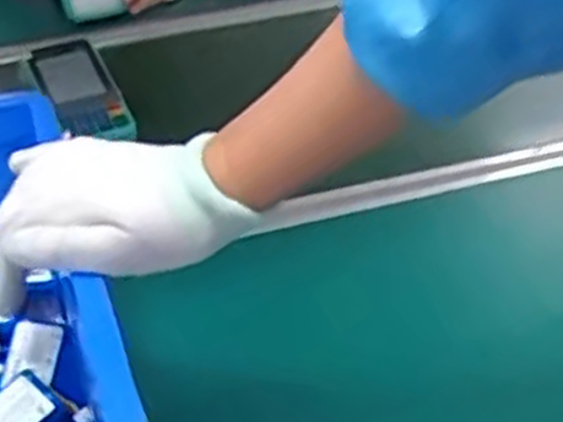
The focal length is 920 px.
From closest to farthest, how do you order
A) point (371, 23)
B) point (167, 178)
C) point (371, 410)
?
point (371, 23) → point (167, 178) → point (371, 410)

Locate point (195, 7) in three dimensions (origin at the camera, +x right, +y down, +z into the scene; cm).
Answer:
(-11.3, -26.2, 121.4)

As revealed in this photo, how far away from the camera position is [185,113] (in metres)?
1.190

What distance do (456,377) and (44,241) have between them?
30.4 centimetres

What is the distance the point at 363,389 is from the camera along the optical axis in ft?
1.955

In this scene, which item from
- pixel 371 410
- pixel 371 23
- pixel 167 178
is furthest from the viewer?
pixel 371 410

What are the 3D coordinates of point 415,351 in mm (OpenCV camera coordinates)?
(92, 97, 635)

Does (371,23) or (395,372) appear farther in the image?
(395,372)

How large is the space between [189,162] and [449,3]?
0.488ft

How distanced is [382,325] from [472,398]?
0.290ft

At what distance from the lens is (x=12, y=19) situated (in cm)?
127.0

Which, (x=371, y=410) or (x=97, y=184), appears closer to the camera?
(x=97, y=184)

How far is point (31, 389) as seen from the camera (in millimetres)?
508

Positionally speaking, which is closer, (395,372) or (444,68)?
(444,68)

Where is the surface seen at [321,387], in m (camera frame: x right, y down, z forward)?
(0.026, 0.115, 0.593)

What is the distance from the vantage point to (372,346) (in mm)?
634

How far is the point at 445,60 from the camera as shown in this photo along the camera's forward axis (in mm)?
391

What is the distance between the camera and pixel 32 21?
4.221 ft

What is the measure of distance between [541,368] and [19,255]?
37.1 centimetres

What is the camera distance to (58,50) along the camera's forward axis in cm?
96.8

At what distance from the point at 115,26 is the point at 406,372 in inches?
27.21

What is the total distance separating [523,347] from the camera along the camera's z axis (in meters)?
0.652

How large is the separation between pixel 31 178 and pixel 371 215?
347 mm
